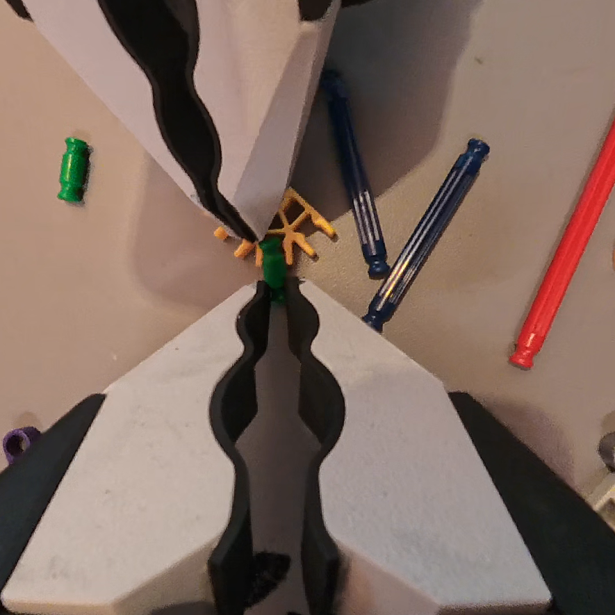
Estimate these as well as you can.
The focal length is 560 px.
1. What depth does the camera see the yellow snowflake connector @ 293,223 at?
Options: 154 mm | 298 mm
154 mm
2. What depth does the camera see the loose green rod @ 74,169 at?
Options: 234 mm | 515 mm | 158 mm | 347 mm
158 mm
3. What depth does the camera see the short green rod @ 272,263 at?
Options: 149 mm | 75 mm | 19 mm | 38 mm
149 mm
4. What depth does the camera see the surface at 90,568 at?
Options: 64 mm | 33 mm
64 mm
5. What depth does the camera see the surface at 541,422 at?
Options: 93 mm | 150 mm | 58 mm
150 mm
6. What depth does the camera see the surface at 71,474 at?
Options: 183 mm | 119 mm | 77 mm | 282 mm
77 mm
